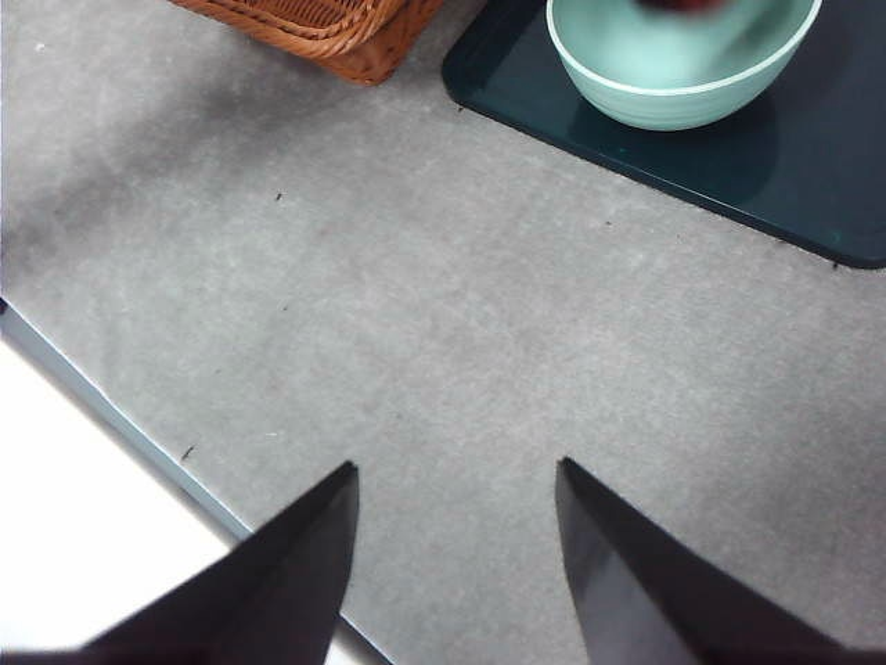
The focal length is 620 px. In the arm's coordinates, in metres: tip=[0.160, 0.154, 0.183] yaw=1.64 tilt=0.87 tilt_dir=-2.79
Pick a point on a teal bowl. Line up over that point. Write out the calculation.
Teal bowl: at (659, 69)
Where the gripper would land: (572, 564)
Offset right in the picture ≈ 0.068 m
Offset up in the picture ≈ 0.248 m
Picture right, in the arm's axes = (cos(yaw), sin(yaw)) = (cos(1.64), sin(1.64)) = (-0.069, 0.998)
Picture up, in the arm's axes = (-sin(yaw), cos(yaw)) = (-0.998, -0.069)
Move = offset right × picture right + offset up × picture up = 0.068 × (-0.069, 0.998) + 0.248 × (-0.998, -0.069) = (-0.252, 0.051) m
Target = tip + move = (0.160, 0.154) + (-0.252, 0.051) = (-0.092, 0.205) m
Distance to move = √((-0.252)² + 0.051²) = 0.257 m
Lined up to begin with (within 0.02 m)? 0.257 ≥ 0.02, so no
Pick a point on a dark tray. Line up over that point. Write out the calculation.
Dark tray: at (792, 166)
Where the gripper would land: (572, 564)
Offset right in the picture ≈ 0.119 m
Offset up in the picture ≈ 0.175 m
Picture right, in the arm's axes = (cos(yaw), sin(yaw)) = (cos(1.64), sin(1.64)) = (-0.069, 0.998)
Picture up, in the arm's axes = (-sin(yaw), cos(yaw)) = (-0.998, -0.069)
Move = offset right × picture right + offset up × picture up = 0.119 × (-0.069, 0.998) + 0.175 × (-0.998, -0.069) = (-0.183, 0.107) m
Target = tip + move = (0.160, 0.154) + (-0.183, 0.107) = (-0.023, 0.261) m
Distance to move = √((-0.183)² + 0.107²) = 0.212 m
Lined up to begin with (within 0.02 m)? 0.212 ≥ 0.02, so no
